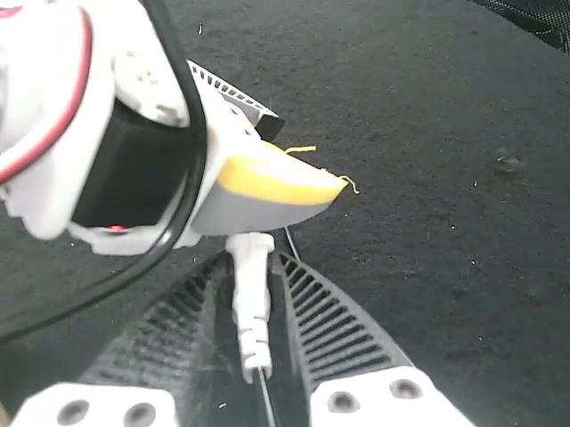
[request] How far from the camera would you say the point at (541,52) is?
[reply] 0.376 m
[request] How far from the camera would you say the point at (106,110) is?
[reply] 0.091 m
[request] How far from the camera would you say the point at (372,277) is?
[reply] 0.225 m
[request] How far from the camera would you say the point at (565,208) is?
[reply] 0.266 m
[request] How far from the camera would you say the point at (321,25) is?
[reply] 0.370 m
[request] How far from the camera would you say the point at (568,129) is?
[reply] 0.313 m
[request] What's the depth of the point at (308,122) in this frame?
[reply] 0.293 m
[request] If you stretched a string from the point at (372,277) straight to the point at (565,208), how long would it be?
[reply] 0.147 m
